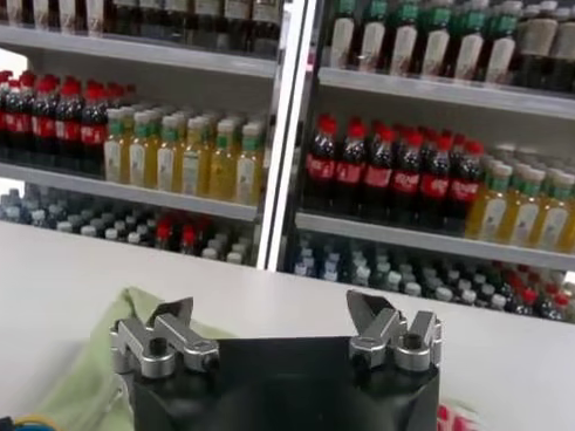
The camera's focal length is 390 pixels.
Query: Is point (480, 59) nearer the camera than the green cloth at (93, 371), or is it the reverse?
Result: The green cloth at (93, 371).
Query: How far is the green cloth at (93, 371) located from point (169, 175) (inches)?
Result: 31.4 in.
Query: Which one is closer up, point (514, 212) or point (532, 383)?
Result: Point (532, 383).
Query: Tell me how far it is between point (2, 142) and point (532, 383). [inches]
Result: 49.8 in.
Query: Could you check if point (169, 175) is closer to the camera than 60 in?
Result: Yes.
Query: How far is point (517, 180) from point (514, 212) (inches)?
Result: 3.0 in.
Query: Checking: how far is point (2, 142) from my camera right now (inches)?
Result: 40.5 in.
Query: Estimate the true distance between point (480, 59) and point (121, 168). [inches]
Result: 36.8 in.
